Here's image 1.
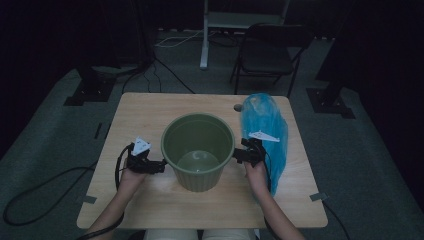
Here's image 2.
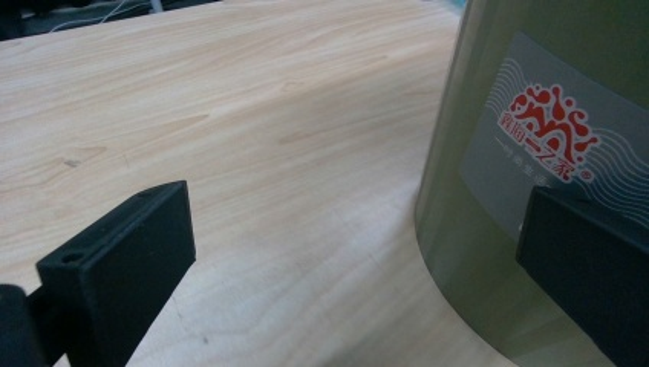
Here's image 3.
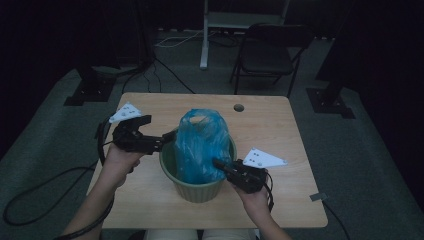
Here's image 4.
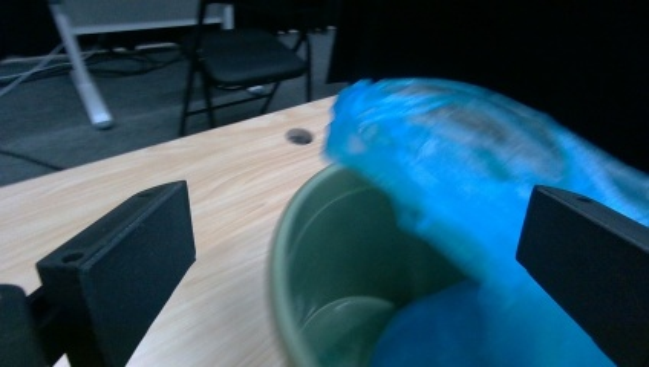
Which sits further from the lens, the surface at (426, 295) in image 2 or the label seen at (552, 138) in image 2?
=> The surface at (426, 295) in image 2.
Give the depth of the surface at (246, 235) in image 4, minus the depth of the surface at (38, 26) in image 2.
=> -110.8 centimeters.
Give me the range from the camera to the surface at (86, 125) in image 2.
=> 24.1 centimeters.
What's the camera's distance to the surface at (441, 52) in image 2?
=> 32.5 centimeters.
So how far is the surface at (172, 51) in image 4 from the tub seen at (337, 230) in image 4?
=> 217.7 centimeters.
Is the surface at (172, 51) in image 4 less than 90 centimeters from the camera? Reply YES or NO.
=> NO.
